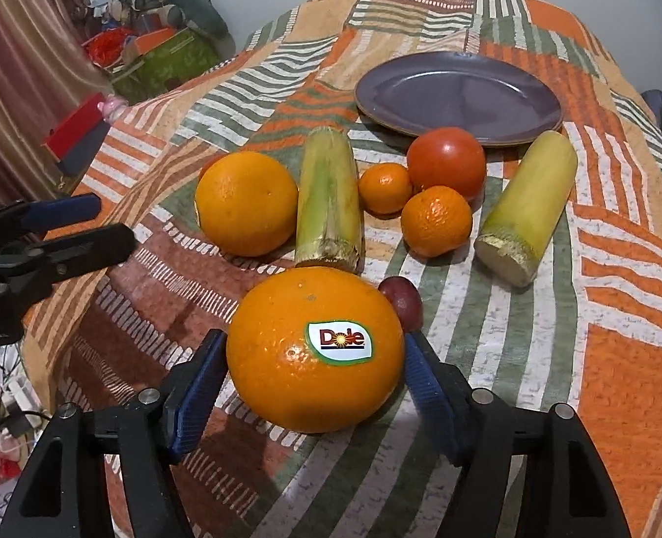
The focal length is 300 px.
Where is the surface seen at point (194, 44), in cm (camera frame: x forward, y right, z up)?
(111.1, -67.2, 113.5)

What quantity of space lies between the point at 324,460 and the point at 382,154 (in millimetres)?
204

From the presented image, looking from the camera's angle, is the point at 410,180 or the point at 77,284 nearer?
the point at 410,180

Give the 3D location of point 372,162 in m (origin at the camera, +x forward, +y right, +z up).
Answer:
(0.216, 0.032, 0.079)

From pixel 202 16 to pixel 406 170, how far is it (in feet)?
5.22

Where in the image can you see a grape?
(400,302)

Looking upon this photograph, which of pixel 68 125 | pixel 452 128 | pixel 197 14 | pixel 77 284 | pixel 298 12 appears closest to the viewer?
pixel 452 128

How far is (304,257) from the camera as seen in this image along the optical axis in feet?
0.44

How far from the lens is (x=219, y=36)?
45.42 inches

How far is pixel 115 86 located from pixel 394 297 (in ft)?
5.85

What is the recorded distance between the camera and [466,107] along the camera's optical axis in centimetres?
22.2

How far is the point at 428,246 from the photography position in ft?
0.47

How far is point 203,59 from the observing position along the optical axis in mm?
1195

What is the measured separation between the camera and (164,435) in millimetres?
59

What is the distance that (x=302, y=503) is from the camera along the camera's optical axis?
8.6cm

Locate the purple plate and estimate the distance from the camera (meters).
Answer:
(460, 99), 0.230 meters

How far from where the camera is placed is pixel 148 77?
3.375 ft

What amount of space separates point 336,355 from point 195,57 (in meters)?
1.67

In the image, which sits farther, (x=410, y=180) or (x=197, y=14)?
(x=197, y=14)

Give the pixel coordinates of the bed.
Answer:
[637,378]
